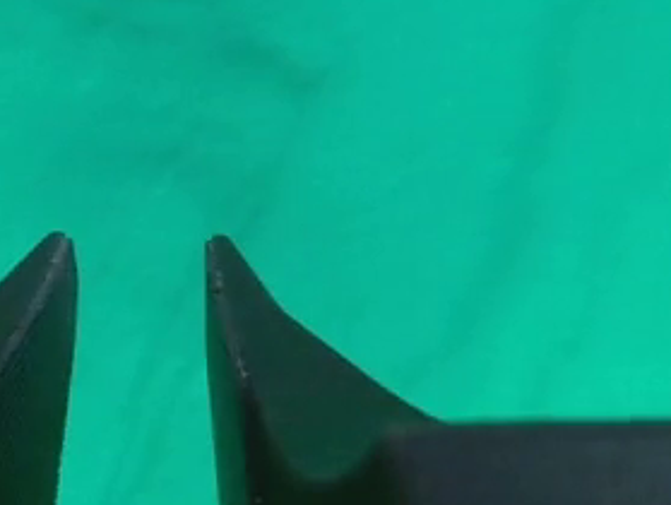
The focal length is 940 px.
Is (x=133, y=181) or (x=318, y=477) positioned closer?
(x=318, y=477)

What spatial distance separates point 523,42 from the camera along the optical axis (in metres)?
0.273

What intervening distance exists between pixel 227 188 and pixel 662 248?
140 mm

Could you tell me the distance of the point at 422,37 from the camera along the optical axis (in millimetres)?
261

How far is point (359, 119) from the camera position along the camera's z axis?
0.260 meters

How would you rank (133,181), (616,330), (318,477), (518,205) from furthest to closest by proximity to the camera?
(616,330) > (518,205) > (133,181) > (318,477)

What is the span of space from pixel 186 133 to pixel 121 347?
0.194 ft

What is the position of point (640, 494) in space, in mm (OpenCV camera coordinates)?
(10, 8, 35)

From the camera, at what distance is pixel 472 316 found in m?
0.287

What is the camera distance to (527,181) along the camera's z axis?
0.284 meters

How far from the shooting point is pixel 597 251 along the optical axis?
0.979ft

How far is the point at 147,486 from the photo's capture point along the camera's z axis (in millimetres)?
260

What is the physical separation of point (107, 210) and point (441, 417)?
0.117m

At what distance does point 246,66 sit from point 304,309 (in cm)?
6.9

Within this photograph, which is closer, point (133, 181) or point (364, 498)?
point (364, 498)

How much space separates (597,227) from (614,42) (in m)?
0.055

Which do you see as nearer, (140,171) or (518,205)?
(140,171)

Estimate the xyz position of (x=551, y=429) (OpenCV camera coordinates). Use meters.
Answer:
(0.007, 0.006, 0.036)

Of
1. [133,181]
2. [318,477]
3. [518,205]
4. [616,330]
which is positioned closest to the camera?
[318,477]

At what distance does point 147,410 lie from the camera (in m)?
0.255

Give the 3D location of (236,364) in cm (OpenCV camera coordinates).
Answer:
(-1.0, 1.1, 9.5)

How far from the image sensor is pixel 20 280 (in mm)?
119

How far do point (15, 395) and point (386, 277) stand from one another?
0.184 metres
